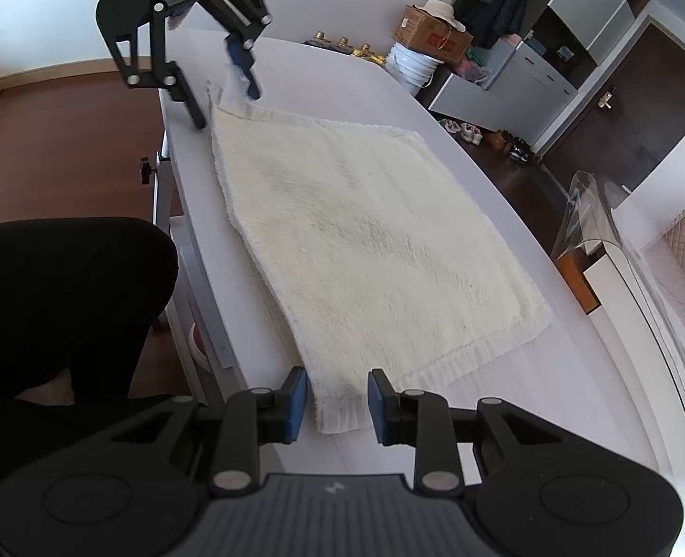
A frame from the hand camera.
camera depth of the pale table at column 335, row 82 (m)	0.423
the spot at pixel column 96, row 188/the spot at pixel column 284, row 375 farther from lens	spot at pixel column 96, row 188
the spot at pixel column 79, row 57 depth (m)	1.116
3D distance between the spot at pixel column 284, row 375 and the pale table at column 335, row 82 (m)	0.401
true distance the spot at pixel column 110, row 128 to the spot at pixel column 96, row 188 (m)	0.360
the spot at pixel column 110, row 128 depth value (m)	1.079
measured depth of the spot at pixel column 350, row 175 (m)	0.292
nearest to cam (the spot at pixel column 540, row 159|the spot at pixel column 238, row 290)	spot at pixel column 238, row 290
